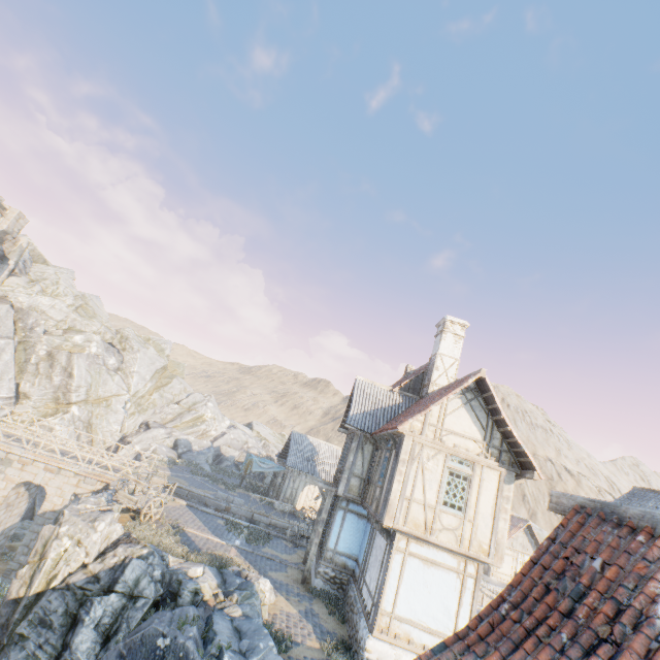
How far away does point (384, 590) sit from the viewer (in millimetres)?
10438

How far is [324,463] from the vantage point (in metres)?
30.9

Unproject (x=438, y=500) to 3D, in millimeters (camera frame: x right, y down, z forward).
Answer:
(3696, 5798, 11211)

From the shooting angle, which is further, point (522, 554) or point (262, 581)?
point (522, 554)

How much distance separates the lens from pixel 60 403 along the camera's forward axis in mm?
33000

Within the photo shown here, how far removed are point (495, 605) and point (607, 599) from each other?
135 centimetres

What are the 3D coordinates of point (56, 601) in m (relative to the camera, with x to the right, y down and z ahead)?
(-8.45, 8.38, 10.18)

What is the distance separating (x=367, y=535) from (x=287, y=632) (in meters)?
4.99

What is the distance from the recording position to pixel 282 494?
28.6 m

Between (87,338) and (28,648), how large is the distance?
1358 inches

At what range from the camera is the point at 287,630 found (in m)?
10.7

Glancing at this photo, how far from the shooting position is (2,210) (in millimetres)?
25328

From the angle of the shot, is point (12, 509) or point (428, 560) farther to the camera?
point (12, 509)

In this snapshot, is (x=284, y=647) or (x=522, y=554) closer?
(x=284, y=647)

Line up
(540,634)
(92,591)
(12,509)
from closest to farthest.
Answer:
1. (540,634)
2. (92,591)
3. (12,509)

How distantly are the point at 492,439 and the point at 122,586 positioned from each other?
13354mm

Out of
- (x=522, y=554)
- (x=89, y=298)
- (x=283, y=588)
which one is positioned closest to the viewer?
(x=283, y=588)

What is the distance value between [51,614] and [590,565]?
14.2 metres

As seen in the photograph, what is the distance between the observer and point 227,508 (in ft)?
76.2

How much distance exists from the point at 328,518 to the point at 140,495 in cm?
926

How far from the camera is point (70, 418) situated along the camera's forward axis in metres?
32.8

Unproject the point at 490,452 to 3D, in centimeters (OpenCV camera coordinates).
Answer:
(582, 443, 1197)

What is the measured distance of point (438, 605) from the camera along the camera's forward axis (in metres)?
10.4
